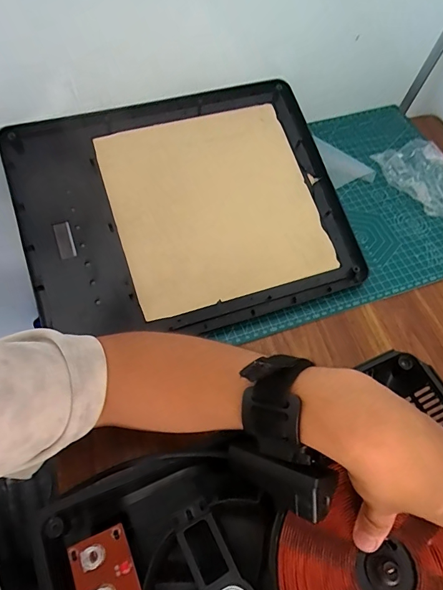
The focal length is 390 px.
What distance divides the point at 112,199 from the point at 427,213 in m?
0.39

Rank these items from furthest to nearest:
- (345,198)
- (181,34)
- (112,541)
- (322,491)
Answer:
(345,198) → (181,34) → (112,541) → (322,491)

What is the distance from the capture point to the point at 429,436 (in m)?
0.21

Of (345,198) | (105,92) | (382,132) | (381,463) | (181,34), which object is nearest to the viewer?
(381,463)

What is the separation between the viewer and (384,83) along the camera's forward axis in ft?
1.98

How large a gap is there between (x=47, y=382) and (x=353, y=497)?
0.781 ft

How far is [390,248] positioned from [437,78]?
310mm

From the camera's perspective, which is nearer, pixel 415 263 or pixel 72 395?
pixel 72 395

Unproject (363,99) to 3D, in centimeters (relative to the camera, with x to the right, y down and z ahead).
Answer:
(22.3, -30.6, 62.1)

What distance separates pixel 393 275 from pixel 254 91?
0.28 metres

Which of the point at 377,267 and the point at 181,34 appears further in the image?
the point at 377,267

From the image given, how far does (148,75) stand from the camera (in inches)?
16.41

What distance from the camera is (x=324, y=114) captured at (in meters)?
0.63

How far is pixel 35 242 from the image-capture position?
1.363 feet

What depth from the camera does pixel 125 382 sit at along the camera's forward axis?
0.915ft

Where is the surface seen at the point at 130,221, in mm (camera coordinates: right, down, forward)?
(-99, -80, 426)

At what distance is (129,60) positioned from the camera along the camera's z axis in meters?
0.36

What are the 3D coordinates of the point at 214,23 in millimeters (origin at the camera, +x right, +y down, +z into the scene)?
(-7, -271, 400)

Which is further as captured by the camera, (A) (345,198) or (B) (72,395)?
(A) (345,198)

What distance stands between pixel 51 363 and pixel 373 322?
0.32 m

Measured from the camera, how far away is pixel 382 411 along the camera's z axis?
0.20 metres

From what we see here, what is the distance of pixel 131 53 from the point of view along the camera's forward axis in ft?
1.14

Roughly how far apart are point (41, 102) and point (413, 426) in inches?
17.19
